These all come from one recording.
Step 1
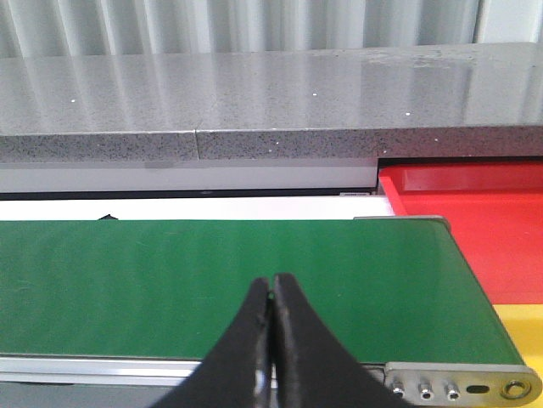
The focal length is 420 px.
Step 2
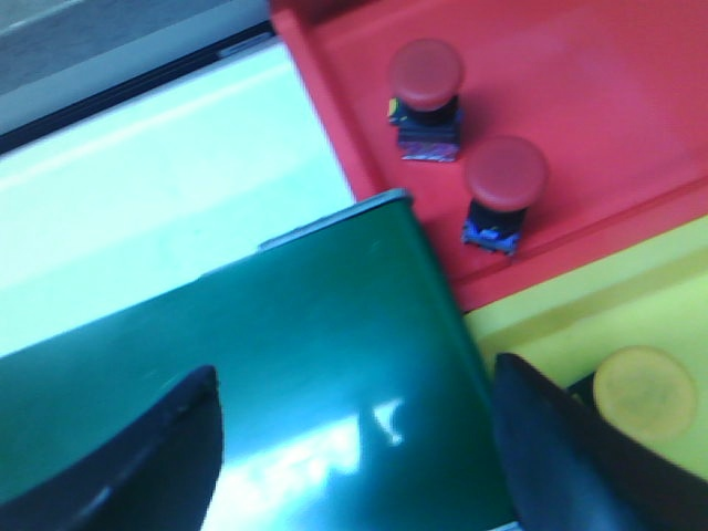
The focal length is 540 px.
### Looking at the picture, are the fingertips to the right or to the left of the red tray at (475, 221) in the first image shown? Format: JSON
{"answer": "left"}

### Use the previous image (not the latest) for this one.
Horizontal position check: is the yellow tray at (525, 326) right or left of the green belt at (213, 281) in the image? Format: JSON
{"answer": "right"}

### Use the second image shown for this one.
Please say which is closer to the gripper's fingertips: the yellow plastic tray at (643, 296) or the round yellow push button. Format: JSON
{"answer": "round yellow push button"}

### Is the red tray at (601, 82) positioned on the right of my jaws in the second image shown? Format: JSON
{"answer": true}

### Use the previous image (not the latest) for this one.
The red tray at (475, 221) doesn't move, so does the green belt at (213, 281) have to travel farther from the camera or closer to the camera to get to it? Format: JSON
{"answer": "farther"}

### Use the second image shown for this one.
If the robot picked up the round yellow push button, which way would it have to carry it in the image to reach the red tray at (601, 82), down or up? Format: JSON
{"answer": "up"}

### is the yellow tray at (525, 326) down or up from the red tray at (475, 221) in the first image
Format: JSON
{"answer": "down"}

